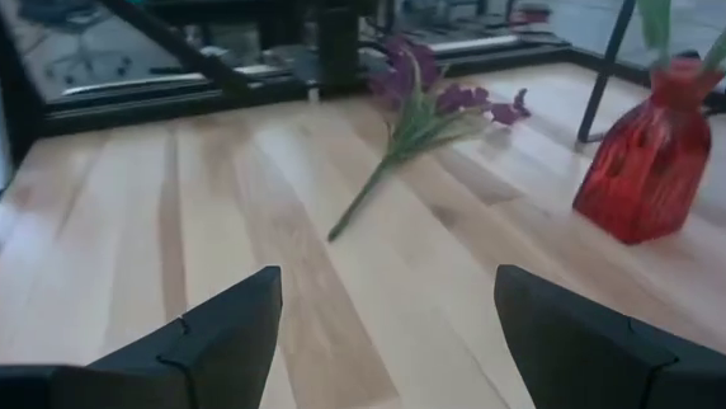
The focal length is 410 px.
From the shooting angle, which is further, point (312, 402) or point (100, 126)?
point (100, 126)

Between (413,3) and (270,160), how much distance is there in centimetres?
432.2

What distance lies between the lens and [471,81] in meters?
0.57

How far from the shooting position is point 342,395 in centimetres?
18.9

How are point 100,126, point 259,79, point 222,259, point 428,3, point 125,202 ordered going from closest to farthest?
point 222,259, point 125,202, point 100,126, point 259,79, point 428,3

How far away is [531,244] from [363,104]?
0.937ft

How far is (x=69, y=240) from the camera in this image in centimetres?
28.4

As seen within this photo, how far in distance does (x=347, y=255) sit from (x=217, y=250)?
0.09 metres

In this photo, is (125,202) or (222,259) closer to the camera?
(222,259)

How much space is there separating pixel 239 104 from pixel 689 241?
17.68 inches

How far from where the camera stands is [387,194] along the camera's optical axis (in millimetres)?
333

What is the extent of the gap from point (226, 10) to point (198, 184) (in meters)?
0.73

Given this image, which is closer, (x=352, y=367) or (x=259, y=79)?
(x=352, y=367)

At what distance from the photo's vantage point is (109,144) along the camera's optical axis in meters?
0.42

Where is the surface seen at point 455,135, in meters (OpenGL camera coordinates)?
(0.094, 0.071, -0.428)

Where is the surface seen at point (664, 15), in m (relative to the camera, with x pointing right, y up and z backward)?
(0.172, 0.107, -0.240)

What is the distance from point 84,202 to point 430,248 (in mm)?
277

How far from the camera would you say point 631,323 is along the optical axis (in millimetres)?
74

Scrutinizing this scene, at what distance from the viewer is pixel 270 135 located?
0.43 m

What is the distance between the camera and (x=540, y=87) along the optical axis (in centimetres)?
55.3

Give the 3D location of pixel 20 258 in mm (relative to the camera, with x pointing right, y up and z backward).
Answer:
(-231, -36, -269)

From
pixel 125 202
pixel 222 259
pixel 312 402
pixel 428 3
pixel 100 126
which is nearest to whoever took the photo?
pixel 312 402

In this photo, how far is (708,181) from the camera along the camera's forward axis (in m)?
0.35
